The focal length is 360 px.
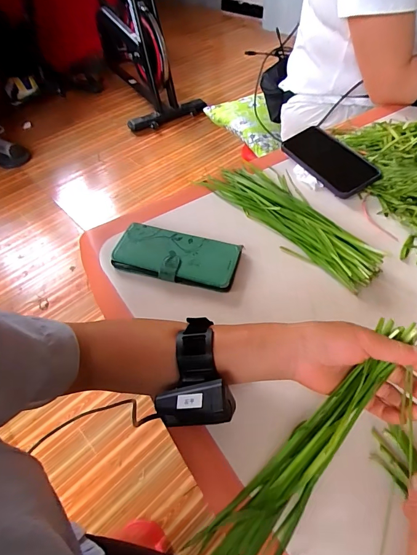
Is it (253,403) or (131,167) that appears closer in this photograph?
(253,403)

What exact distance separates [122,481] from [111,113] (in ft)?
6.046

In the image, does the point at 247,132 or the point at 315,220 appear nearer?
the point at 315,220

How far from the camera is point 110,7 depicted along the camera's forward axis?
189.4 centimetres

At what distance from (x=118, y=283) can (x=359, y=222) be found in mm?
368

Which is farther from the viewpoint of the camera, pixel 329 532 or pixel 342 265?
pixel 342 265

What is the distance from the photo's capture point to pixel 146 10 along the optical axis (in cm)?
170.7

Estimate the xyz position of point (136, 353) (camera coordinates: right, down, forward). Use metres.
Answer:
(-0.073, 0.077, 0.365)

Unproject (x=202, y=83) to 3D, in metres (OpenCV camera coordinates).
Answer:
(-0.040, -1.211, 2.255)

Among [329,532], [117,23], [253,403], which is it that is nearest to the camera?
[329,532]

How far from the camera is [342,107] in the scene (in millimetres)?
855

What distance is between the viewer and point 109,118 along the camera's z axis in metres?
2.016

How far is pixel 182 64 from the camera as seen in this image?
2317mm

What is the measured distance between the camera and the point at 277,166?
2.054 ft

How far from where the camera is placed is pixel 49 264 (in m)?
1.398

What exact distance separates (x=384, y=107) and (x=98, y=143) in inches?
59.21

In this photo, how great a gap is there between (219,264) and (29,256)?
1.212m

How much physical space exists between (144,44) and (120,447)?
183.6 centimetres

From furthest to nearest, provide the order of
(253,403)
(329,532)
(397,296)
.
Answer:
(397,296)
(253,403)
(329,532)

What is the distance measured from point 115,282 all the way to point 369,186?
0.417 meters

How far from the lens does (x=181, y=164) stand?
5.864 ft

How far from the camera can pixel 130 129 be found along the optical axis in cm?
189.2

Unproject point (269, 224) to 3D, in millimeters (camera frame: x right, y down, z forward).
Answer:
(88, -78, 526)
